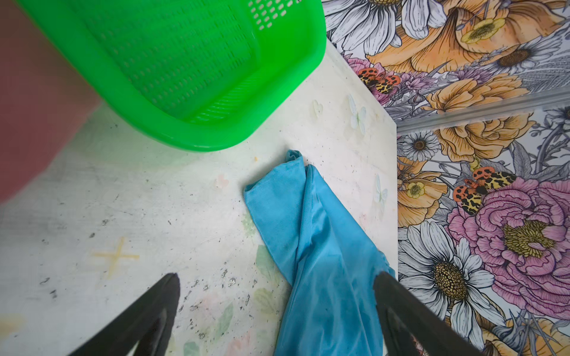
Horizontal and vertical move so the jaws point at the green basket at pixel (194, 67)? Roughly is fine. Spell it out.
Nine centimetres left / eight centimetres up

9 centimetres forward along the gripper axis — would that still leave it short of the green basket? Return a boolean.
True

